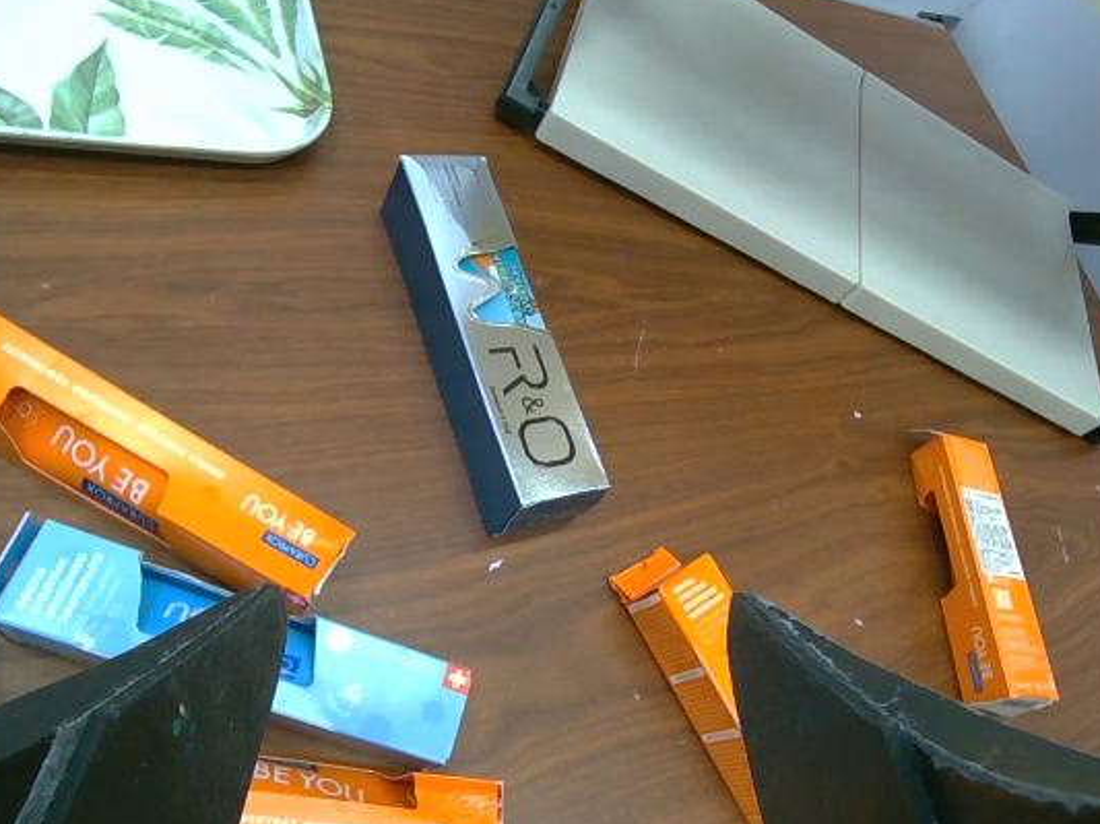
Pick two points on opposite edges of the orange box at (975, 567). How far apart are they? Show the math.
Actual size ≈ 16.4 cm
Opposite edges: (941, 436), (1014, 714)
Size in pixels = √((1014 − 941)² + (714 − 436)²) = 287 px
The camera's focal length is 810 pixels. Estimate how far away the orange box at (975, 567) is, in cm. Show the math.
Distance = focal length × actual size / size in pixels = 810 × 16.4 / 287 = 46.3 cm
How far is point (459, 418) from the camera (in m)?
0.38
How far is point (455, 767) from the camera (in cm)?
32.4
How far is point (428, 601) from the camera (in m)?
0.35
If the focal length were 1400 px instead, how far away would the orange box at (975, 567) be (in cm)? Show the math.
Distance = focal length × actual size / size in pixels = 1400 × 16.4 / 287 = 80.0 cm
